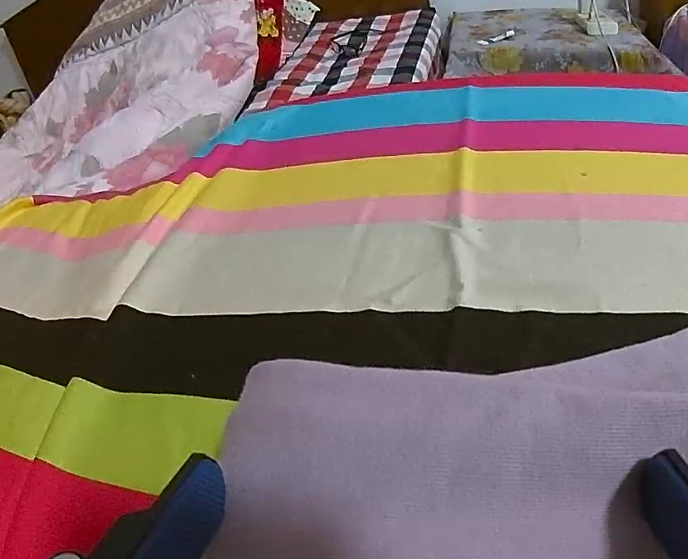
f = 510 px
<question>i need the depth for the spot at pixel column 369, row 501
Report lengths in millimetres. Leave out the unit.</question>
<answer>112</answer>
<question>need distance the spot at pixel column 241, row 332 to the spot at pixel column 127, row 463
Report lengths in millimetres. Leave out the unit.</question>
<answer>74</answer>
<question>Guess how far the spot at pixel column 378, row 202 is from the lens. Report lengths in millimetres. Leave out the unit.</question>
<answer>265</answer>
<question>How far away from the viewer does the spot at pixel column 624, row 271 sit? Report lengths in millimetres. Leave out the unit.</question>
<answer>188</answer>
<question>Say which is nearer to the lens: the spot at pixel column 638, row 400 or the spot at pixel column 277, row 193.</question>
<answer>spot at pixel column 638, row 400</answer>
